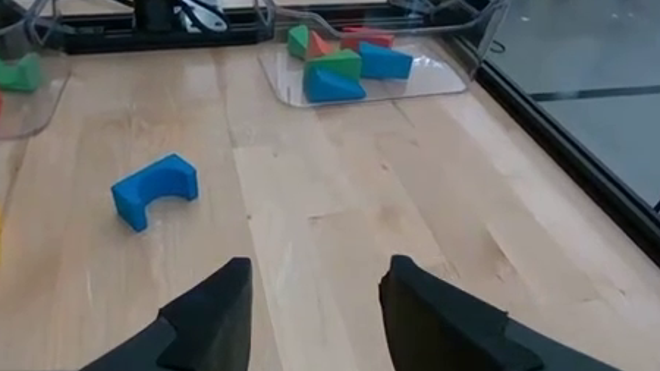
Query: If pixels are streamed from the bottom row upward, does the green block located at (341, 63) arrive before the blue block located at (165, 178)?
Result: no
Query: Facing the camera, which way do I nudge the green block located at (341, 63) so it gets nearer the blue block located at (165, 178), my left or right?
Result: right
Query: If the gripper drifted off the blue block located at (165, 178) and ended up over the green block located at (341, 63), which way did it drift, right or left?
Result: right
